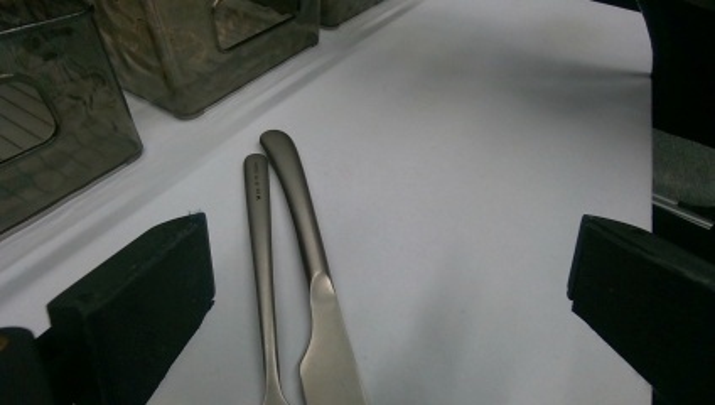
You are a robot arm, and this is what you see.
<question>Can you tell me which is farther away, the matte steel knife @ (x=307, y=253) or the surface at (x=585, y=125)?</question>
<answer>the surface at (x=585, y=125)</answer>
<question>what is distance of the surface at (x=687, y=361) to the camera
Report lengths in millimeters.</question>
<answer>about 61 mm</answer>
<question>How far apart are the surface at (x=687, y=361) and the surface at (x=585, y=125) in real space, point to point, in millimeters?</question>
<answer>about 253 mm</answer>
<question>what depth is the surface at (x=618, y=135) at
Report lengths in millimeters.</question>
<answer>about 265 mm</answer>
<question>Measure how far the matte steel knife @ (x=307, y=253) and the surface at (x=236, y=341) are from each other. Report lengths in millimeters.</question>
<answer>about 47 mm</answer>
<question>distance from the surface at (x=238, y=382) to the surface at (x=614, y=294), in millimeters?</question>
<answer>about 119 mm</answer>
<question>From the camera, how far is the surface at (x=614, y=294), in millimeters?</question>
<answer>about 73 mm</answer>
